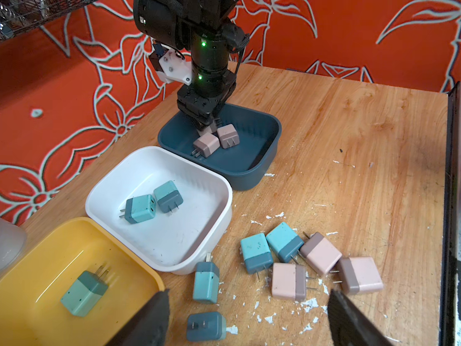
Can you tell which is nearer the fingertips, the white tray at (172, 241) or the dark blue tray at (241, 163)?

white tray

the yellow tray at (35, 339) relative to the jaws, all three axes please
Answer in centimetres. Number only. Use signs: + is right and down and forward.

(-29.8, +23.3, +10.9)

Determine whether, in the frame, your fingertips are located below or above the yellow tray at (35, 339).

above

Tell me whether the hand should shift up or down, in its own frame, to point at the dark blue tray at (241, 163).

down

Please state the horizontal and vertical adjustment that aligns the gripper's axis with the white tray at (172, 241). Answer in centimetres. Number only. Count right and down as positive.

(-12.8, +16.5)

